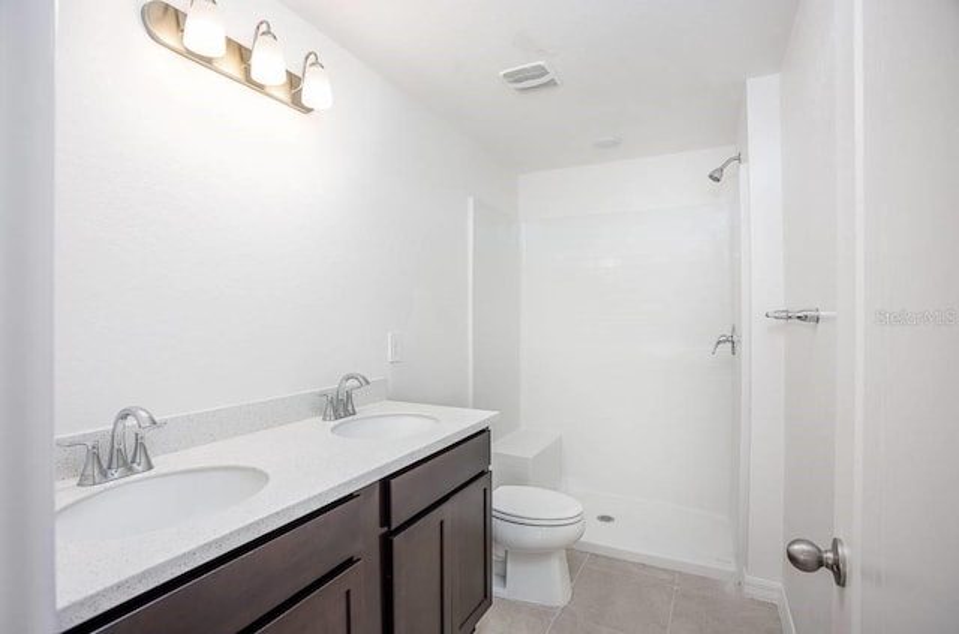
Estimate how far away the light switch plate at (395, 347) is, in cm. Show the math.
Endpoints: (394, 332), (394, 363)
True size ~ 14.1 cm
Size in pixels = 363 - 332 = 31 px
Focal length ~ 460 px
Depth = focal length * true size / size in pixels = 460 * 14.1 / 31 = 209.2 cm
